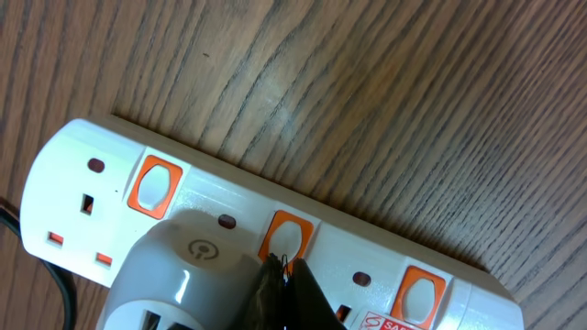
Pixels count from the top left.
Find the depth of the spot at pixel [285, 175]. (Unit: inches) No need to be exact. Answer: 5 in.
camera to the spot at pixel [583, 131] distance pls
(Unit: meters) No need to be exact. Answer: Approximately 0.11 m.
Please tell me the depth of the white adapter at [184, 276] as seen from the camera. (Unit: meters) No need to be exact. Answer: The depth is 0.08 m.
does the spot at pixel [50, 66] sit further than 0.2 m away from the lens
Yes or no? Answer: no
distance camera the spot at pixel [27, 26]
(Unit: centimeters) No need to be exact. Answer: Approximately 13 cm.
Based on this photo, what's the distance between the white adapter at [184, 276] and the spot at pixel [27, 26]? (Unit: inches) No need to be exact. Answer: That's roughly 5 in.
